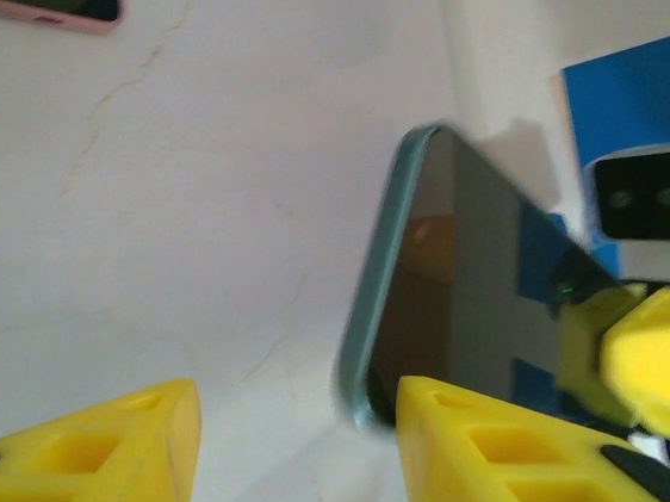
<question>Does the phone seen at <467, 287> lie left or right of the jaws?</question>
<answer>right</answer>
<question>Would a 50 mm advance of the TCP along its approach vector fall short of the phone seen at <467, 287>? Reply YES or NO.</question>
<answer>NO</answer>
